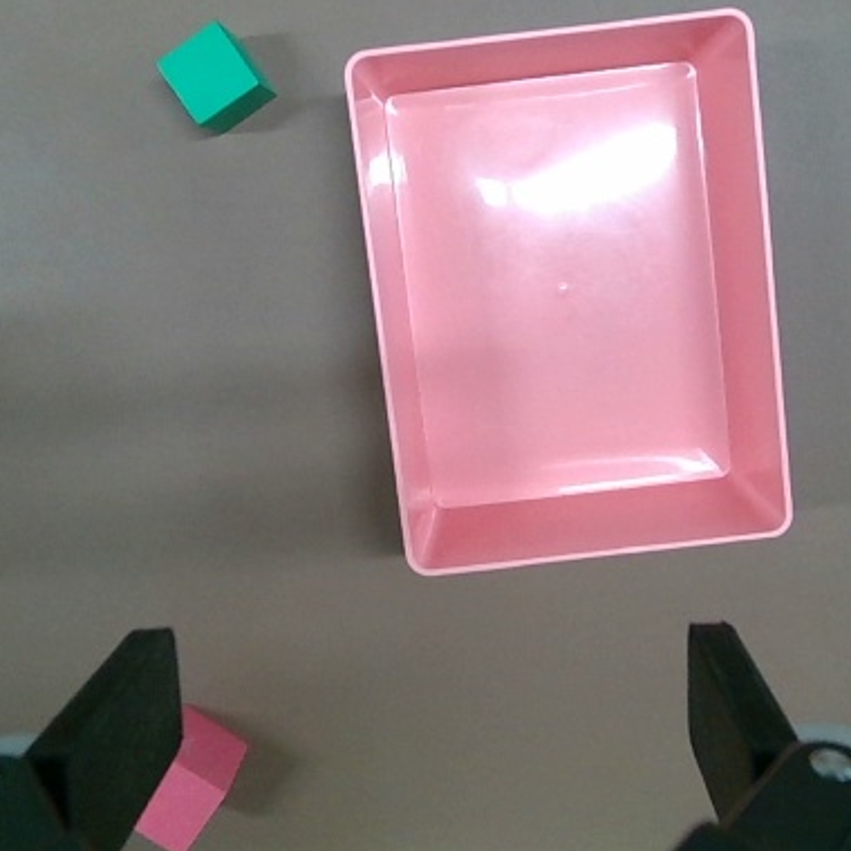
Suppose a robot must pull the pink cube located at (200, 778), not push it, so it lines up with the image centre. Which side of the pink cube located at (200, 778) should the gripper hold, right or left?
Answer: Right
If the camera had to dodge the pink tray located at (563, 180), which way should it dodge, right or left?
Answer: Left
